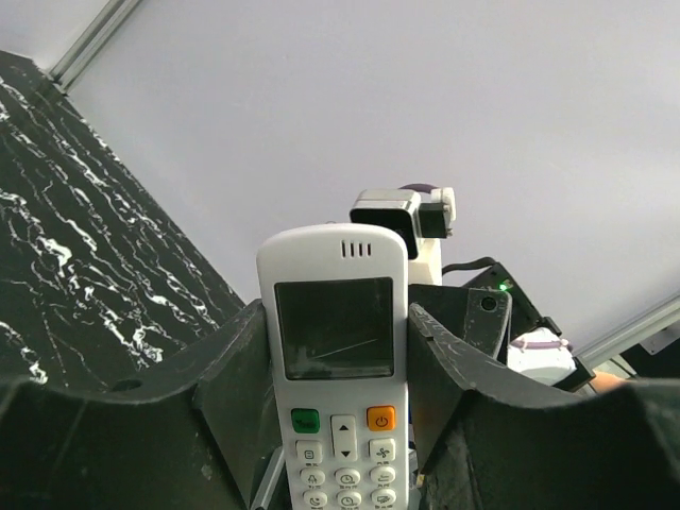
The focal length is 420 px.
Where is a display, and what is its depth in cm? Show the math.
Location: (334, 323)
Endpoints: (282, 332), (392, 326)
Apparent span = sqrt((392 - 282)^2 + (332 - 326)^2) = 110 px
Real span ≈ 3.4 cm
Distance from the camera = focal length * real span / apparent span = 420 * 3.4 / 110 = 13.0 cm
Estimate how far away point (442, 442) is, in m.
0.08
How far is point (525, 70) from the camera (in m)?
0.68
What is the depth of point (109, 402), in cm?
4.4
